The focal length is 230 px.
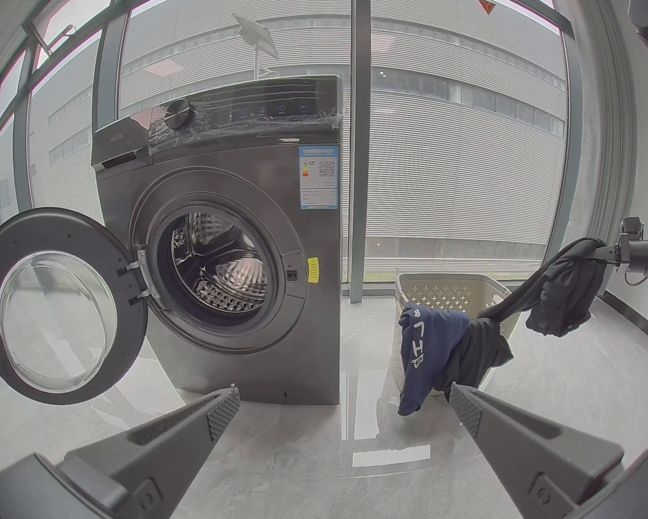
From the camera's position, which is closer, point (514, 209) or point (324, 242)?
point (324, 242)

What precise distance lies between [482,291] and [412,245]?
1.930 feet

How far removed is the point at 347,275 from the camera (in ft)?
4.05

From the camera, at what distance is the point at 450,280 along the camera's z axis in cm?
72.2

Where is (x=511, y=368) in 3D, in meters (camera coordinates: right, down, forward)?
(0.766, 0.436, 0.674)

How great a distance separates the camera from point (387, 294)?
1.27 metres

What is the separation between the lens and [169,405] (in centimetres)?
59.9

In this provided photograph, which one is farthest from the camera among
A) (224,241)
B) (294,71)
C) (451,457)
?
(294,71)

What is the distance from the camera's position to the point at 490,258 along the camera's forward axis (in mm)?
1271

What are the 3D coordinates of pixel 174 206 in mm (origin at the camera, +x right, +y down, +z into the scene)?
(-313, -114, 423)

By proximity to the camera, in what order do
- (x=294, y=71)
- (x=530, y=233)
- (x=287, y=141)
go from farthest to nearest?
1. (x=530, y=233)
2. (x=294, y=71)
3. (x=287, y=141)

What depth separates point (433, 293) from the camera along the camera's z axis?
29.24 inches

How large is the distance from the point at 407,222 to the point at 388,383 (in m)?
0.86

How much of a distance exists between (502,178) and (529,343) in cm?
95.3

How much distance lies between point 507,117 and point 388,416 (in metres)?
1.63

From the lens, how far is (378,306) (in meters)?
1.18

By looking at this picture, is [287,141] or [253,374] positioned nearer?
[287,141]

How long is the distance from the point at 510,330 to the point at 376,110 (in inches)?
43.71

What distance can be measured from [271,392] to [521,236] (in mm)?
1719

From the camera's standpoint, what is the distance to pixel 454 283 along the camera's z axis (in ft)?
2.38

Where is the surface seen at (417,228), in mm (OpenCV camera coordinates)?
(525, -184, 1214)

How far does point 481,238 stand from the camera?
4.004 feet

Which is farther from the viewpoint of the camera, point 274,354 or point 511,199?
point 511,199
